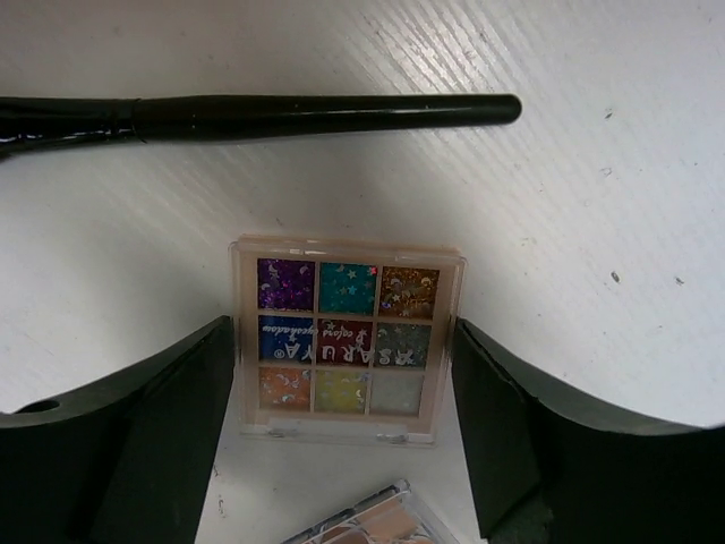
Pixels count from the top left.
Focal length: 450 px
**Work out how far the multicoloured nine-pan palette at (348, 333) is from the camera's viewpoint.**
Approximately 147 millimetres

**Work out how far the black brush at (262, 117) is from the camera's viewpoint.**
Approximately 118 millimetres

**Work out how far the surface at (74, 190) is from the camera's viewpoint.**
Approximately 130 millimetres

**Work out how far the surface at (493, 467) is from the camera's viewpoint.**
Approximately 101 millimetres

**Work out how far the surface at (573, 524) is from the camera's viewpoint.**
Approximately 68 millimetres

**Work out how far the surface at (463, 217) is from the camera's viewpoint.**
Approximately 135 millimetres

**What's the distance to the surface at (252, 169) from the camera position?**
Approximately 129 millimetres

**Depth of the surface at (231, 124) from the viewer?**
Approximately 119 millimetres

